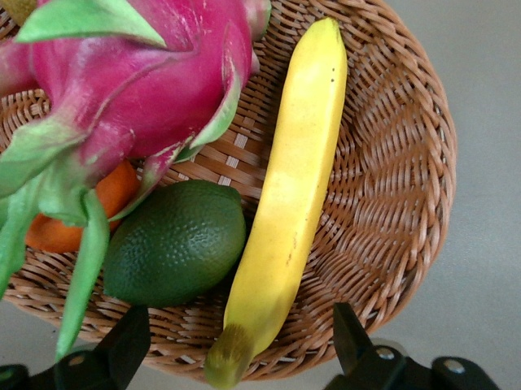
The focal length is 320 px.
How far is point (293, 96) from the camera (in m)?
0.181
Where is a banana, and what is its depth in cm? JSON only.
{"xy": [266, 280], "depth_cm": 16.3}
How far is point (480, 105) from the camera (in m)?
0.240
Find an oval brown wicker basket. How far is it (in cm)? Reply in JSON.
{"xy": [383, 229], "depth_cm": 18.5}
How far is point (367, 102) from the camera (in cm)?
20.1
